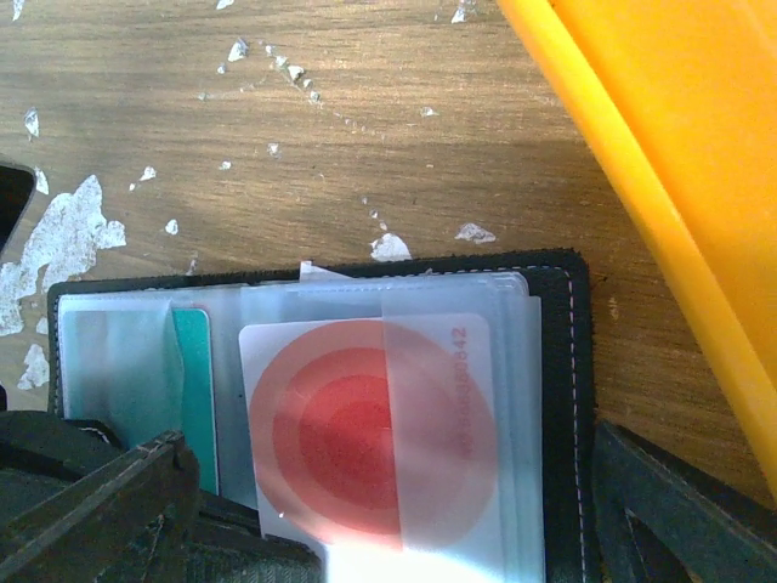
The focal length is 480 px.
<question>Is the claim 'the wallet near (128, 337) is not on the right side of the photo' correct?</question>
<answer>Yes.</answer>
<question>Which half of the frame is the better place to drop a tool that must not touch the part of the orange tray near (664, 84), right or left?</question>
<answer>Left.</answer>
